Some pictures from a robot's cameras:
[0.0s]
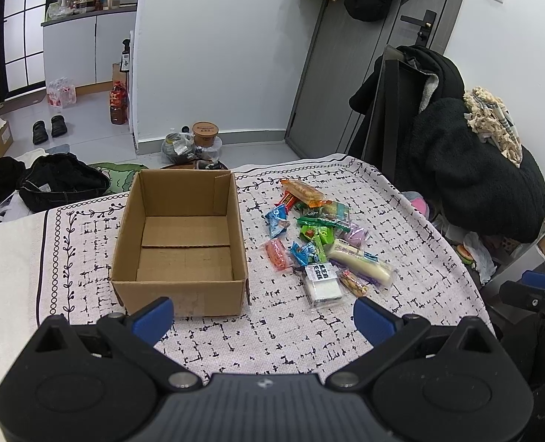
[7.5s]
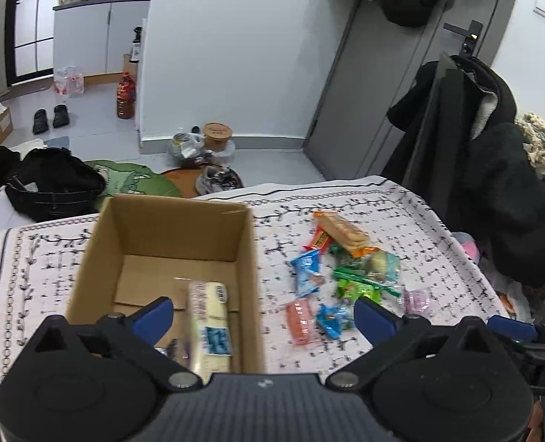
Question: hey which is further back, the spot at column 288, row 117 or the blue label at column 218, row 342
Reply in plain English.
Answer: The spot at column 288, row 117.

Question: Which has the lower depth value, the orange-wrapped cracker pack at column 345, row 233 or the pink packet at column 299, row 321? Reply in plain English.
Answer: It looks like the pink packet is nearer.

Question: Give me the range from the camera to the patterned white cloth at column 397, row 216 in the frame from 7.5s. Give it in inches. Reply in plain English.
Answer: 19.2 in, roughly.

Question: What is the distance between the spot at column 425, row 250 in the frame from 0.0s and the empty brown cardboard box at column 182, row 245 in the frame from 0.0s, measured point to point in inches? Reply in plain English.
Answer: Somewhere around 18.4 in.

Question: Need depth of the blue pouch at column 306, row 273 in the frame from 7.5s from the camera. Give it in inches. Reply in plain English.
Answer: Roughly 13.0 in.

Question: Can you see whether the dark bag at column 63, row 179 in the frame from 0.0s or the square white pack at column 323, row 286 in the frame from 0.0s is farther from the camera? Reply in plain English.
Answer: The dark bag, it's more distant.

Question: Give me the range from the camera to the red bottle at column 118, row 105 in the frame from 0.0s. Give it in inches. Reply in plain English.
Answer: Close to 55.9 in.

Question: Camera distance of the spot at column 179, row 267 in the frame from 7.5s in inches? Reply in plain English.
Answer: The depth is 12.4 in.

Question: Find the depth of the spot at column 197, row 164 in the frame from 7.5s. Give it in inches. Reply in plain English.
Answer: That's 47.5 in.

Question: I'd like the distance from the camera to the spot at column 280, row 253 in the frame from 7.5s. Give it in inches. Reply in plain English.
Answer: 14.7 in, roughly.

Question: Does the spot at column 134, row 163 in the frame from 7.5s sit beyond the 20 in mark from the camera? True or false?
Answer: True

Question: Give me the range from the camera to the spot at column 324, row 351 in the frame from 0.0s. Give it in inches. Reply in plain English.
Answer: About 13.1 in.

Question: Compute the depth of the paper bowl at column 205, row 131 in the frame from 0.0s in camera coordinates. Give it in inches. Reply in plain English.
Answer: The paper bowl at column 205, row 131 in the frame from 0.0s sits about 52.4 in away.

